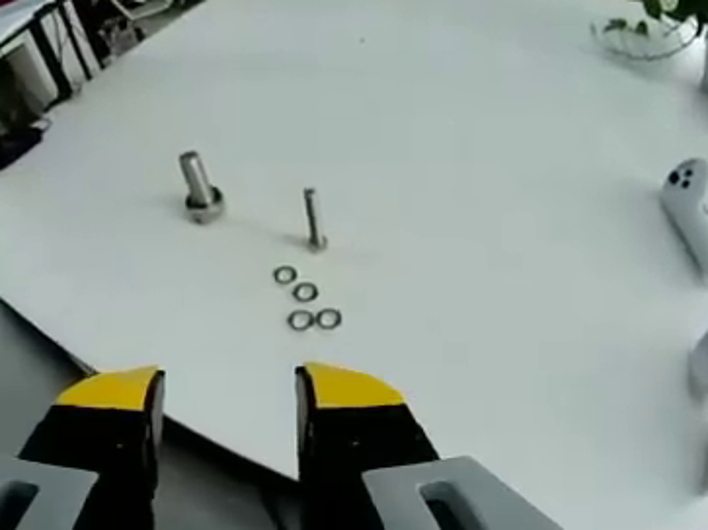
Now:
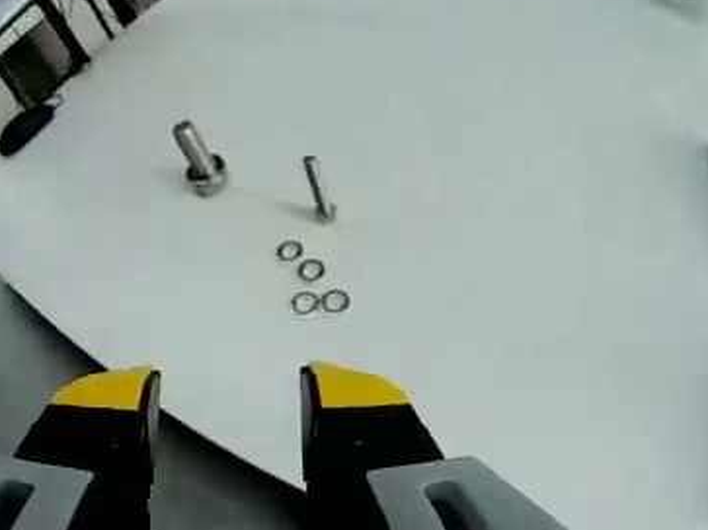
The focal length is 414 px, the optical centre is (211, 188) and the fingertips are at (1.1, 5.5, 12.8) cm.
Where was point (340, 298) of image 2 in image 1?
[333, 316]
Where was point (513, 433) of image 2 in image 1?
[497, 431]
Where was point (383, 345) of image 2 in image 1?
[373, 356]
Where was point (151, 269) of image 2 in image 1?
[148, 288]
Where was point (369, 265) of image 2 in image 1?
[358, 288]
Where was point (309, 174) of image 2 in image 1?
[307, 206]
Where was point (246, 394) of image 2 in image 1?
[245, 401]
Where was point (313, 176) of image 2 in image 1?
[311, 208]
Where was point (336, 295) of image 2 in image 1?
[329, 313]
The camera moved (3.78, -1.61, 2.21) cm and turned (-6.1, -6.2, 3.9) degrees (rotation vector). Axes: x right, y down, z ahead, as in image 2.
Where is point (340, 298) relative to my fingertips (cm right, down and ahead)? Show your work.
Same point in image 1: (333, 316)
Lens distortion: small
Corrected for the turn = (333, 316) rotated by (6.1, 6.2, -3.9) degrees = (387, 263)
Shift in x = 387 − 340 = 47 px
Pixels from centre = 387 − 211 = 176 px
Depth = (focal length × move right − pixels from centre × move ahead) / shift = (414 × 3.78 − 176 × 2.21) / 47 = (1564.92 − 388.96) / 47 = 1175.96 / 47 = 25.0 cm
Right of the camera ≈ 8.2 cm
Down from the camera ≈ 7.1 cm
From the fingertips = (right, down, depth) − fingertips = (8.2, 7.1, 25.0) − (1.1, 5.5, 12.8) = (7.1, 1.6, 12.2) cm
Between the fingers? no
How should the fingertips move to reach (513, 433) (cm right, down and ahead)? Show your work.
Same point in image 1: (497, 431)
Lens distortion: too large to triangulate
Depth by eye ≈ 14.4 cm
Right of the camera ≈ 15.9 cm
Down from the camera ≈ 12.9 cm
From the fingertips = (right, down, depth) − fingertips = (15.9, 12.9, 14.4) − (1.1, 5.5, 12.8) = (14.8, 7.4, 1.6) cm
Between the fingers? no
